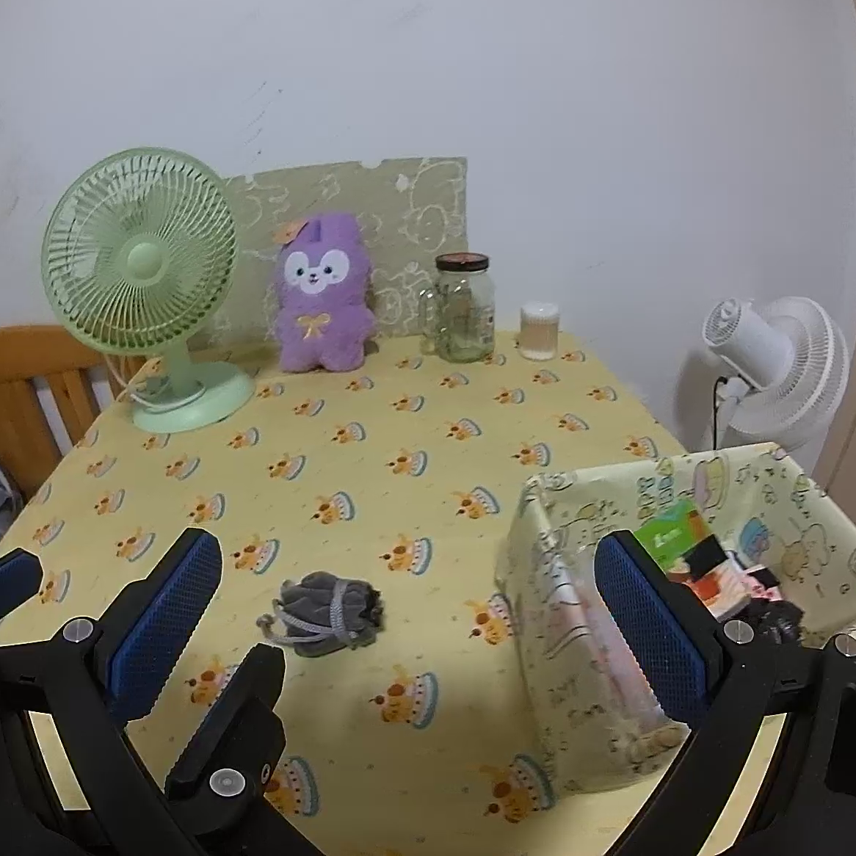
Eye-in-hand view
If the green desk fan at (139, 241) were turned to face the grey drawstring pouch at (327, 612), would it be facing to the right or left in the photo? right
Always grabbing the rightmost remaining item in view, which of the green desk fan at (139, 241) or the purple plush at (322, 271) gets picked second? the green desk fan
